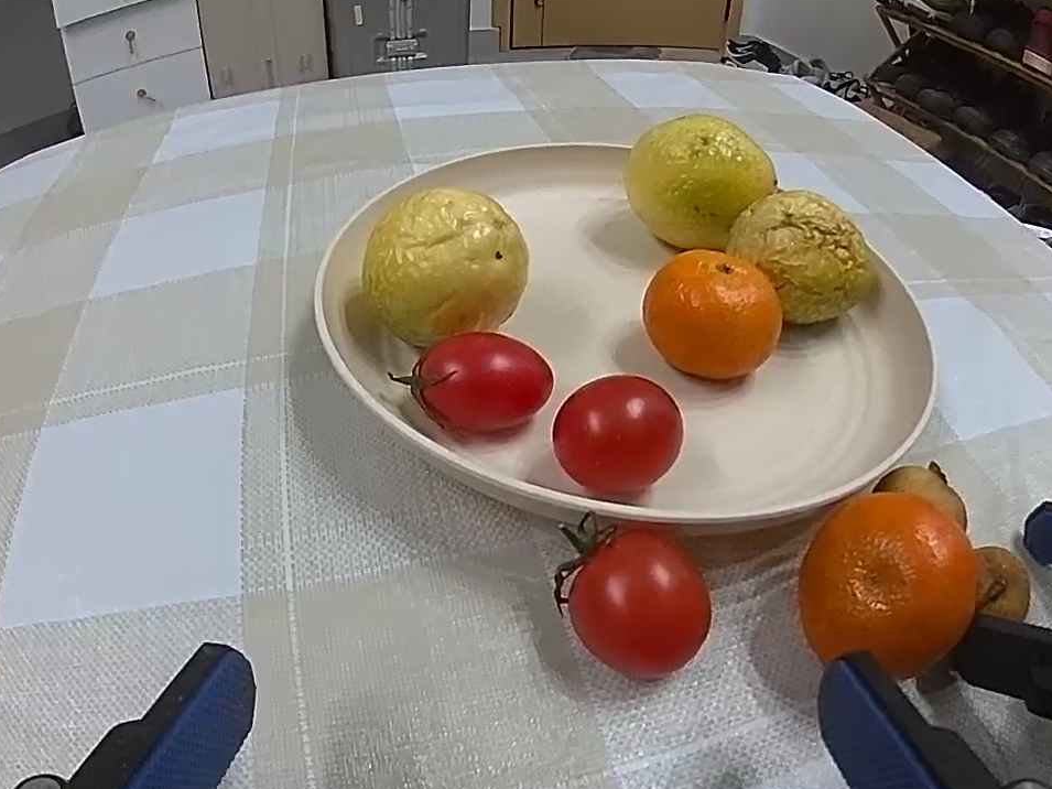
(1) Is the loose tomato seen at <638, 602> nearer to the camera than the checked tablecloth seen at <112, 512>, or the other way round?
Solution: loose tomato
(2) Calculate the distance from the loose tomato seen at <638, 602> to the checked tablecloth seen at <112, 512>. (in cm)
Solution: 18.5
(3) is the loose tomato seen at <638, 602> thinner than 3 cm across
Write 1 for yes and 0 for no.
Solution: 0
